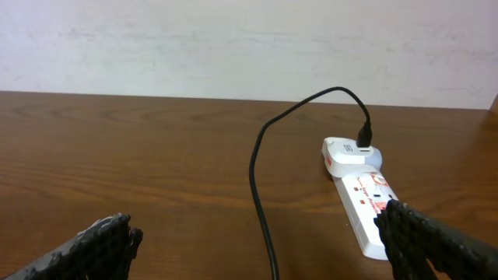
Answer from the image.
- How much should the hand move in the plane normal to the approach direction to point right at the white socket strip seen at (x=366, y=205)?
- Move the gripper 138 mm to the right and 122 mm down.
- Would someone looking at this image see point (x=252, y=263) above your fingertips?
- No.
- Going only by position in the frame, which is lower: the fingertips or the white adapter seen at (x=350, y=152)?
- The fingertips are lower in the frame.
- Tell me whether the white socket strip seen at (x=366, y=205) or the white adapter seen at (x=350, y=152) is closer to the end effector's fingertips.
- The closer one is the white socket strip.
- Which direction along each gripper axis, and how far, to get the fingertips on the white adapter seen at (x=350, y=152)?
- The hand-frame displacement from the fingertips to the white adapter seen at (x=350, y=152) is 146 mm to the right, 96 mm down and 248 mm forward.
